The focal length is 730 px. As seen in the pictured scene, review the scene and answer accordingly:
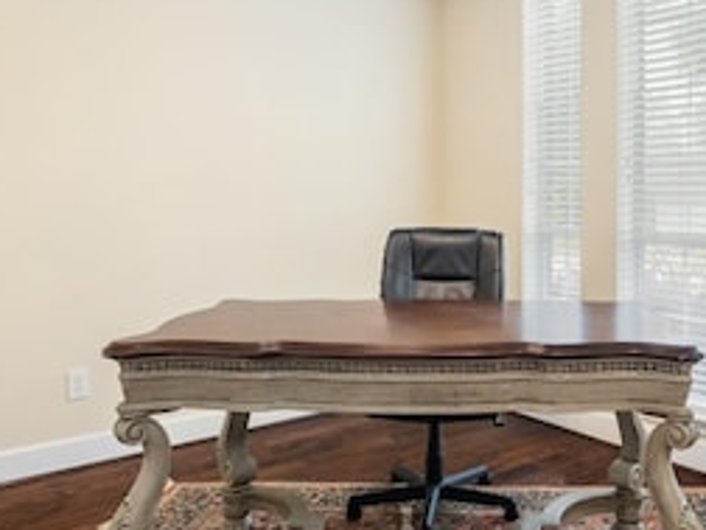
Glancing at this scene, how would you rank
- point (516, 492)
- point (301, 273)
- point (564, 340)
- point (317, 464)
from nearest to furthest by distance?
point (564, 340) → point (516, 492) → point (317, 464) → point (301, 273)

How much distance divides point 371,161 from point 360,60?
0.56 m

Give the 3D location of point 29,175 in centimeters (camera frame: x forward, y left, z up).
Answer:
(330, 127, 40)

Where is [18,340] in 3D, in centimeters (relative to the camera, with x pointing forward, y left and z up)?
(334, 129, -27)

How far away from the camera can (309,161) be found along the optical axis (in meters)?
3.89

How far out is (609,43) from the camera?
3.16 metres

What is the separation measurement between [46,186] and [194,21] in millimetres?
974

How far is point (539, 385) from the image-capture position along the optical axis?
5.70 feet

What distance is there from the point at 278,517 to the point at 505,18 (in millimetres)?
2640

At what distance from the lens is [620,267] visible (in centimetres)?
324

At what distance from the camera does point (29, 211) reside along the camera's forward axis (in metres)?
3.32

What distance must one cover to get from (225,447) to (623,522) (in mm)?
1307

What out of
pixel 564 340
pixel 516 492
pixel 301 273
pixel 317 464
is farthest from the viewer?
pixel 301 273

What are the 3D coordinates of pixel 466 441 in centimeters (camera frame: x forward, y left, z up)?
(342, -55, -79)

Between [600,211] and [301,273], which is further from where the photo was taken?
[301,273]

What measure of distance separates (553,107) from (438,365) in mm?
2237

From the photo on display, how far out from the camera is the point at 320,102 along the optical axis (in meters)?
3.88

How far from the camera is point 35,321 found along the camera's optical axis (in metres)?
3.37

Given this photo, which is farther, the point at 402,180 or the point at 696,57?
the point at 402,180

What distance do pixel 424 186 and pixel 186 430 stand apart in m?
1.76

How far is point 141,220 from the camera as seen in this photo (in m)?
3.52

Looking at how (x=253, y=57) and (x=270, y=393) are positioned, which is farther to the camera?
(x=253, y=57)

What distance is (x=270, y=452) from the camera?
349cm
